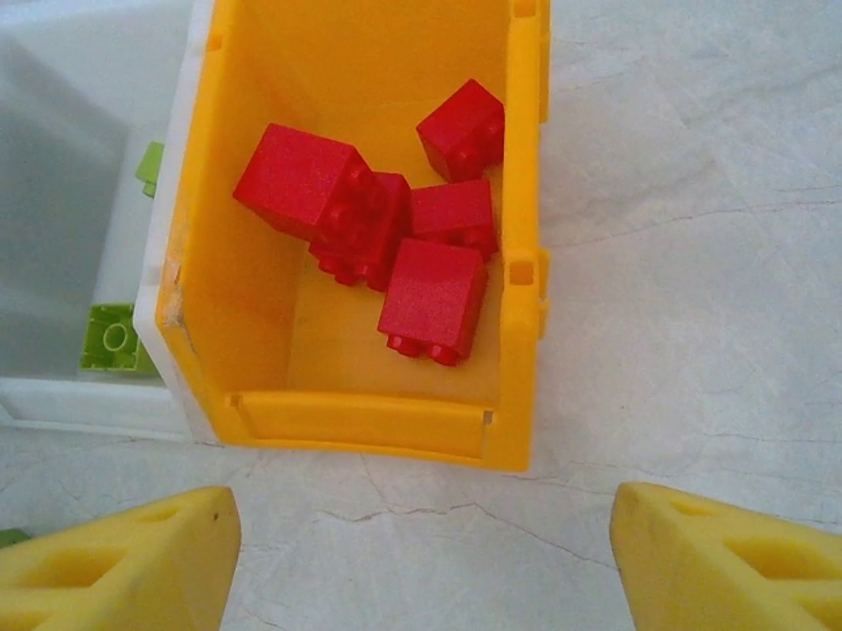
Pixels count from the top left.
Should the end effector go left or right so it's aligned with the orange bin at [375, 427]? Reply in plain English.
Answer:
Compared with the jaws, the orange bin at [375, 427] is off to the left.
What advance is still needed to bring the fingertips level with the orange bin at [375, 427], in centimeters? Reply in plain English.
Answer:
The approach-axis offset between the TCP and the orange bin at [375, 427] is 7.7 cm.
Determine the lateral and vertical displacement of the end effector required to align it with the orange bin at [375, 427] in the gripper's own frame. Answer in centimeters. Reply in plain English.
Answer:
Aligning the claw with the orange bin at [375, 427] in the gripper's frame takes 1.6 cm to the left and 4.2 cm down.
